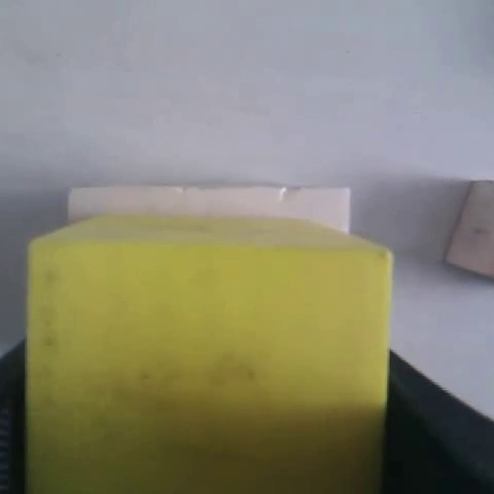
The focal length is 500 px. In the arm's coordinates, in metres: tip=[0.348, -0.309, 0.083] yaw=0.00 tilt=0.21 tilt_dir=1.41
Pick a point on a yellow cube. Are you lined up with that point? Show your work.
Yellow cube: pixel (209, 354)
Going straight down, the gripper lands at: (210, 359)
Error right in the image ≈ -0.002 m
Error up in the image ≈ 0.016 m
Image right, in the arm's axes = (cos(yaw), sin(yaw)) = (cos(0.00), sin(0.00)) = (1.000, 0.000)
Image up, in the arm's axes = (-sin(yaw), cos(yaw)) = (0.000, 1.000)
Move = error right × image right + error up × image up = -0.002 × (1.000, 0.000) + 0.016 × (0.000, 1.000) = (-0.002, 0.016) m
Target = tip + move = (0.348, -0.309) + (-0.002, 0.016) = (0.346, -0.293) m
Length of the move = √((-0.002)² + 0.016²) = 0.016 m
Lined up (within 0.02 m)? 0.016 < 0.02, so yes
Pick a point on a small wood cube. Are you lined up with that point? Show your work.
Small wood cube: pixel (492, 244)
Going straight down, the gripper lands at: (210, 359)
Error right in the image ≈ 0.111 m
Error up in the image ≈ 0.013 m
Image right, in the arm's axes = (cos(yaw), sin(yaw)) = (cos(0.00), sin(0.00)) = (1.000, 0.000)
Image up, in the arm's axes = (-sin(yaw), cos(yaw)) = (0.000, 1.000)
Move = error right × image right + error up × image up = 0.111 × (1.000, 0.000) + 0.013 × (0.000, 1.000) = (0.111, 0.013) m
Target = tip + move = (0.348, -0.309) + (0.111, 0.013) = (0.459, -0.296) m
Length of the move = √(0.111² + 0.013²) = 0.112 m
Lined up (within 0.02 m)? 0.112 ≥ 0.02, so no
